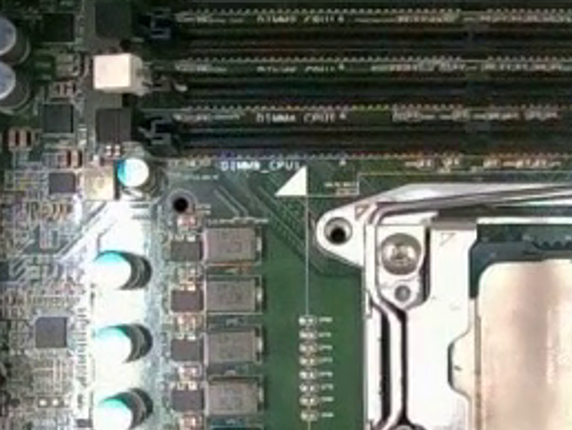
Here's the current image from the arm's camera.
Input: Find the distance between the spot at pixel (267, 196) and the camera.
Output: About 7.4 in from the camera.
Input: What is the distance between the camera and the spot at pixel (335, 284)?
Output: Maybe 7.3 in.
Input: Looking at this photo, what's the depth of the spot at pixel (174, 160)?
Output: Roughly 7.4 in.
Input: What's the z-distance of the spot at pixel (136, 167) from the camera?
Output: It's roughly 7.1 in from the lens.
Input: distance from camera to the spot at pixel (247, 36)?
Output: Roughly 7.4 in.
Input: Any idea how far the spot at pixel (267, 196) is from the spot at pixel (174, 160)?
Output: The distance is about 0.8 in.
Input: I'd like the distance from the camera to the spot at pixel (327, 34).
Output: It's 7.3 in away.
